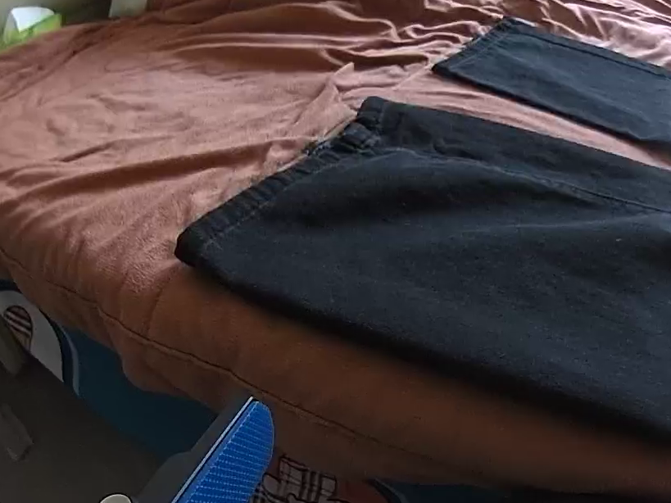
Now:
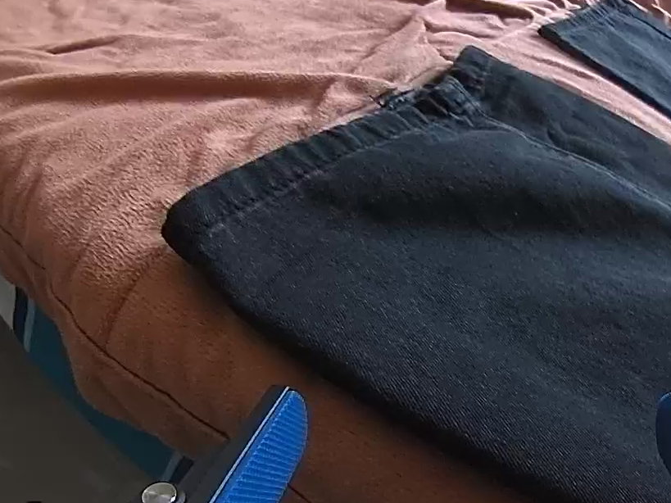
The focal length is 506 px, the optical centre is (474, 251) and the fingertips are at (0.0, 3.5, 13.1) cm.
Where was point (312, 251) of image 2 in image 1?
[268, 248]
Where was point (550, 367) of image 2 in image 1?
[425, 287]
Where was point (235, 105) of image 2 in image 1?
[207, 173]
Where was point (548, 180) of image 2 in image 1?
[425, 178]
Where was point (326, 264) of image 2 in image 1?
[278, 253]
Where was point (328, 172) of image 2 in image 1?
[273, 201]
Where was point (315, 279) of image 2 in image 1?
[271, 262]
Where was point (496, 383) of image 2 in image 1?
[392, 301]
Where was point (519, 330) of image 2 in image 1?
[404, 270]
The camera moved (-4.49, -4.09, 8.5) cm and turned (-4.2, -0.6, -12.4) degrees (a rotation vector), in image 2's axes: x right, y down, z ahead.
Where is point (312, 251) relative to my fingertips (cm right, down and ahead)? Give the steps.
In image 1: (268, 248)
Lens distortion: small
Corrected for the turn = (268, 248) rotated by (4.2, 0.6, 12.4) degrees = (282, 167)
Parallax in y = 167 - 251 = -84 px
Pixels from centre = 167 - 251 = -84 px
Depth = (focal length * move down - pixels from centre * move ahead) / parallax = (506 * (-4.09) - (-84) * 8.5) / (-84) = (-2069.54 - (-714)) / (-84) = -1355.54 / (-84) = 16.1 cm
Right of the camera: about -5.4 cm
Down from the camera: about 0.0 cm
Offset = (right, down, depth) - fingertips = (-5.4, 0.0, 16.1) - (0.0, 3.5, 13.1) = (-5.4, -3.5, 3.0) cm
If I closed now, would that point be between the fingertips? no
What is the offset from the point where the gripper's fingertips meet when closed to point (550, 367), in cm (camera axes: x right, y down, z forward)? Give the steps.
In image 1: (425, 287)
Lens distortion: small
Corrected for the turn = (425, 287) rotated by (4.2, 0.6, 12.4) degrees = (428, 239)
Parallax in y = 239 - 367 = -128 px
Pixels from centre = 239 - 251 = -12 px
Depth = (focal length * move down - pixels from centre * move ahead) / parallax = (506 * (-4.09) - (-12) * 8.5) / (-128) = (-2069.54 - (-102)) / (-128) = -1967.54 / (-128) = 15.4 cm
Right of the camera = (x - centre x) * depth / focal length = (550 - 474) * 15.4 / 506 = 2.3 cm
Down from the camera = (y - centre y) * depth / focal length = (367 - 251) * 15.4 / 506 = 3.5 cm
Offset = (right, down, depth) - fingertips = (2.3, 3.5, 15.4) - (0.0, 3.5, 13.1) = (2.3, 0.0, 2.3) cm
If I closed now, would that point be between the fingertips? no
